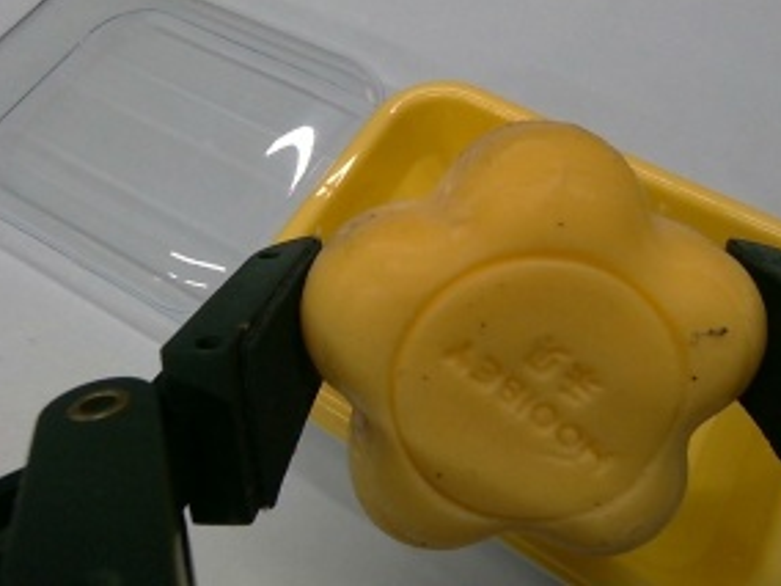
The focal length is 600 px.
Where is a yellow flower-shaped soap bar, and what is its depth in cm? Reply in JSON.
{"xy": [537, 326], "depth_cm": 6.9}
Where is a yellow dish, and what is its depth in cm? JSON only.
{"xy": [730, 537], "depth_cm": 12.4}
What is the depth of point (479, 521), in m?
0.07
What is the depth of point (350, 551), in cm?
14.7
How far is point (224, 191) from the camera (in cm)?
19.2
